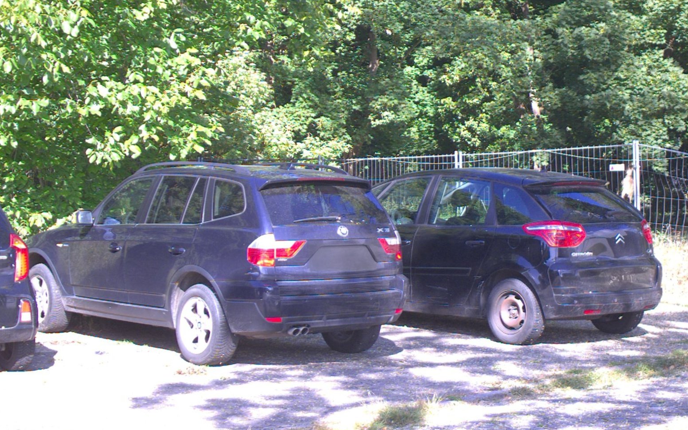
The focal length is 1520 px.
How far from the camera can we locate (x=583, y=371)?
12.8 metres

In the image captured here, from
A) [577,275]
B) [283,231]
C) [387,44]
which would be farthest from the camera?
[387,44]

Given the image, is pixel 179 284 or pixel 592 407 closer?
pixel 592 407

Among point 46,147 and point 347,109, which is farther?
point 347,109

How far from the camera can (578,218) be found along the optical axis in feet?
46.7

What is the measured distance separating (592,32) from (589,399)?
2733cm

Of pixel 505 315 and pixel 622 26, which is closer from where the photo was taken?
pixel 505 315

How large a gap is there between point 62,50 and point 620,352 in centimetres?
834

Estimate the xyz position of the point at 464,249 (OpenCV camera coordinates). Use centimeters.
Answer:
(117, 33, 1477)

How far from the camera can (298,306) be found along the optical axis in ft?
40.0

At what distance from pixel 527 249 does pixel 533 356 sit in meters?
1.10

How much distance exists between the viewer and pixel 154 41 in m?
20.1

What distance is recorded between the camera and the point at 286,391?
11466mm

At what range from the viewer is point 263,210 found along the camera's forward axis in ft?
40.6

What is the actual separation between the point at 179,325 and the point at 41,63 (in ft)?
20.0

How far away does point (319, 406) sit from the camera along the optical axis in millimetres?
10670

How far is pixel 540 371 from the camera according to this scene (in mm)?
12820

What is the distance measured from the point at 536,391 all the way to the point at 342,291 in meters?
1.87

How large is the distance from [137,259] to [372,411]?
12.4 ft

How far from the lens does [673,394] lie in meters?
11.4

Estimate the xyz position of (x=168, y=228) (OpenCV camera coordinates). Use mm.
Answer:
(-1515, 113, 13217)

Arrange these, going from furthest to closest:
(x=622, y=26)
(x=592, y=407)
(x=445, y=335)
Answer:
(x=622, y=26), (x=445, y=335), (x=592, y=407)

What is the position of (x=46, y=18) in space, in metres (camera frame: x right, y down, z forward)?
(-3.43, -2.25, 17.63)
